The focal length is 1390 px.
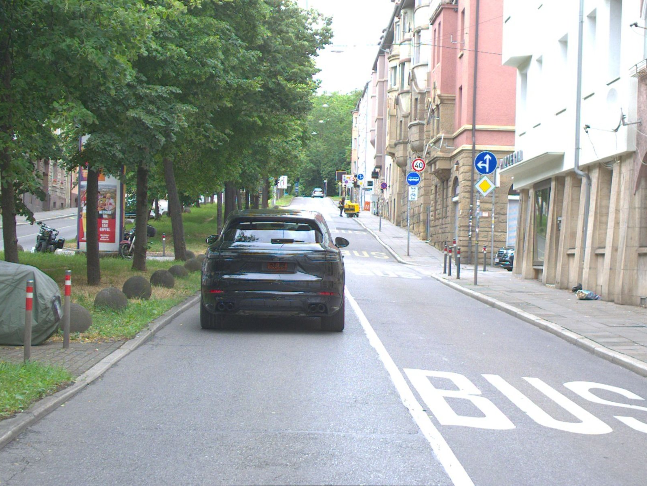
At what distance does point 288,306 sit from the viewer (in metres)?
17.8

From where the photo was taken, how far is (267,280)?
58.4 ft

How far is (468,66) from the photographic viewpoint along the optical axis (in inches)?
2394

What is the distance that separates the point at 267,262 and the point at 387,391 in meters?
5.40

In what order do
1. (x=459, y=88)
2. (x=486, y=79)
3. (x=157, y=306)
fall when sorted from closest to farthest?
(x=157, y=306)
(x=486, y=79)
(x=459, y=88)

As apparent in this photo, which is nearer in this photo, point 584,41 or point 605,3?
point 605,3

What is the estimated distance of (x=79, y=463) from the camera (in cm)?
869

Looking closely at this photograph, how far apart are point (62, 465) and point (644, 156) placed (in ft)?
66.6

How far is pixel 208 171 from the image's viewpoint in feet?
138

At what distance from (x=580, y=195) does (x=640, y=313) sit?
8.94 metres

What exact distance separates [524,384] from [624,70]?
53.3 ft

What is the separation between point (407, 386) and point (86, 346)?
173 inches

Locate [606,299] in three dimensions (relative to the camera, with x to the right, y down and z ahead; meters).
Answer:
(5.86, 1.15, 28.70)

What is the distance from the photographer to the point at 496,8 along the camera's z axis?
5618 cm

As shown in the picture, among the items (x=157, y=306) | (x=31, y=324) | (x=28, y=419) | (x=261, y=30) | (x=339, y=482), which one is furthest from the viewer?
(x=261, y=30)

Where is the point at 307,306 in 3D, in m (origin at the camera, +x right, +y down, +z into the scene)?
(-0.21, 0.82, 17.89)

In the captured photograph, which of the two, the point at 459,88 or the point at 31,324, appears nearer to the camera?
the point at 31,324

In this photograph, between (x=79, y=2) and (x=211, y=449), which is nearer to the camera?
(x=211, y=449)

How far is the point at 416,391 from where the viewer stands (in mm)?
12737

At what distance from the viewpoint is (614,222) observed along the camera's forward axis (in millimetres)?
30113

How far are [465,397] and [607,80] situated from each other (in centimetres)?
2003

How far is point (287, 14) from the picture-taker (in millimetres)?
30751

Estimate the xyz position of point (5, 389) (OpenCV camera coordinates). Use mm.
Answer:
(-2444, 1121, 10653)
